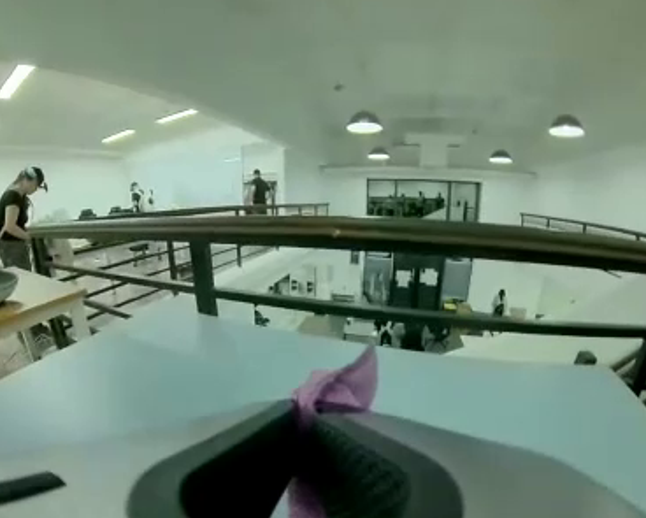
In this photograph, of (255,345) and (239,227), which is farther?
(239,227)

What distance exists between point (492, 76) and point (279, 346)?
499.7 cm

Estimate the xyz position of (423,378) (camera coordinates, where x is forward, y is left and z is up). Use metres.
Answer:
(0.467, -0.196, -0.226)

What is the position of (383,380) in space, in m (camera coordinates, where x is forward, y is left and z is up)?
(0.465, -0.116, -0.225)

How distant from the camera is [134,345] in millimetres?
515

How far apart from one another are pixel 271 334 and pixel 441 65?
4.654 m

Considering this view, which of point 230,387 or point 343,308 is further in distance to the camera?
point 343,308

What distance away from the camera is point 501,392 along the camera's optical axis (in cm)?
41.1

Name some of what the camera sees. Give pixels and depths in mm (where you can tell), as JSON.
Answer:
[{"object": "black metal railing", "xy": [439, 239], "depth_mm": 592}, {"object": "cloth", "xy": [334, 394]}]

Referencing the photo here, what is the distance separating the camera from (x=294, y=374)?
1.563ft

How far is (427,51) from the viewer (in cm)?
317.2

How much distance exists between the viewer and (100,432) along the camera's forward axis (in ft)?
0.888

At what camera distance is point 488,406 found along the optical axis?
0.383 meters

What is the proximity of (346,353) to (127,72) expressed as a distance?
2997 millimetres

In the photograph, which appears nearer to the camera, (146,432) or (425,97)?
(146,432)

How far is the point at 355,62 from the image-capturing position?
135.35 inches

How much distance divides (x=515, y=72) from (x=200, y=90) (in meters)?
4.441

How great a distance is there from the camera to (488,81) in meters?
3.533
